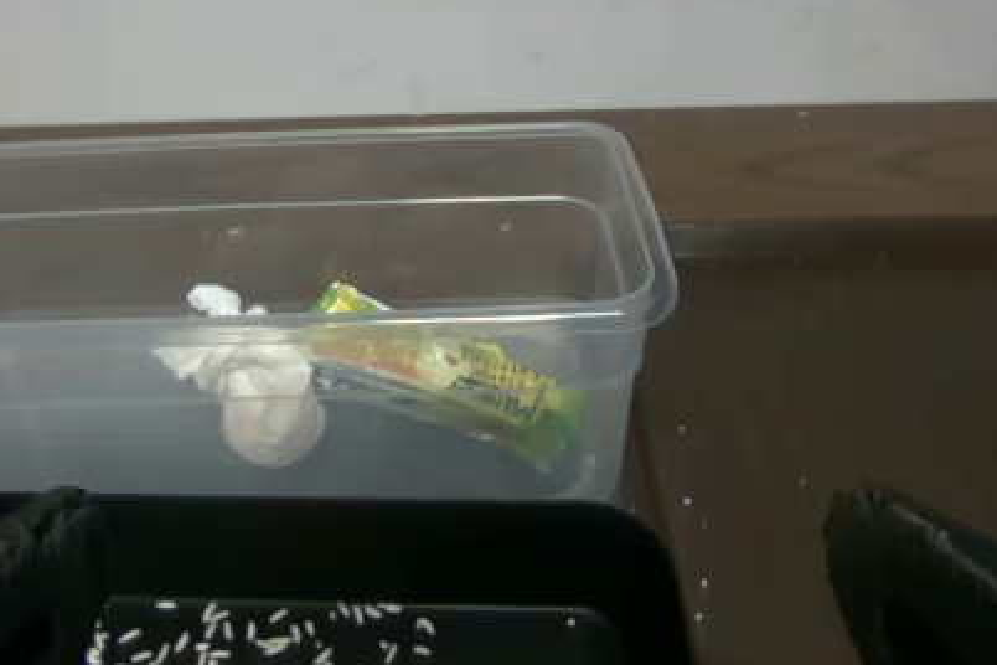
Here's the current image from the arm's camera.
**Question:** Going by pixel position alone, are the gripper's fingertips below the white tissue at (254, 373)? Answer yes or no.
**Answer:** Yes.

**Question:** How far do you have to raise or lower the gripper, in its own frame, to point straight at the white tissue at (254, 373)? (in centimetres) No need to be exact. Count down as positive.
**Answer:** 7

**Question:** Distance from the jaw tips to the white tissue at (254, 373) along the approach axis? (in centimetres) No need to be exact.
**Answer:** 13

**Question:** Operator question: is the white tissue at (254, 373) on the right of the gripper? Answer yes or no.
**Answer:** No.

